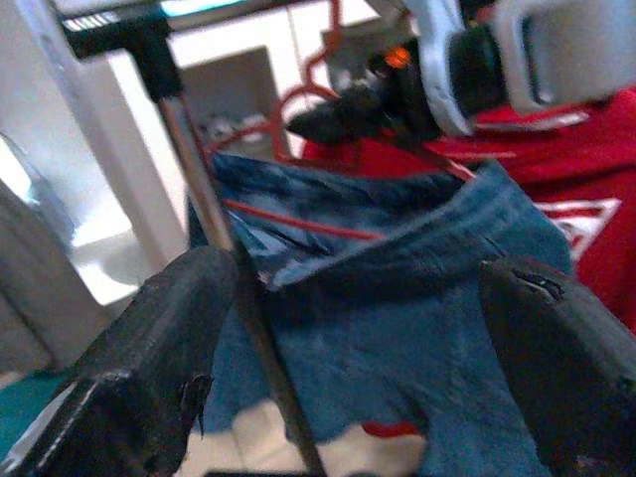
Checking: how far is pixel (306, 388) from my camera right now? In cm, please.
42.9
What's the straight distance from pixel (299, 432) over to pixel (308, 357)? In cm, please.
12.9
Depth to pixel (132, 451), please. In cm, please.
6.2
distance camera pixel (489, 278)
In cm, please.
9.4
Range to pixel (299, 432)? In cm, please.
47.0
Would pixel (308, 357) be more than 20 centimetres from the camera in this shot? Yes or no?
Yes
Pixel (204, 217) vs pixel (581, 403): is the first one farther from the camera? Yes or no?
Yes
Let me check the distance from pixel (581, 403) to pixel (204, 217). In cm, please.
26.9
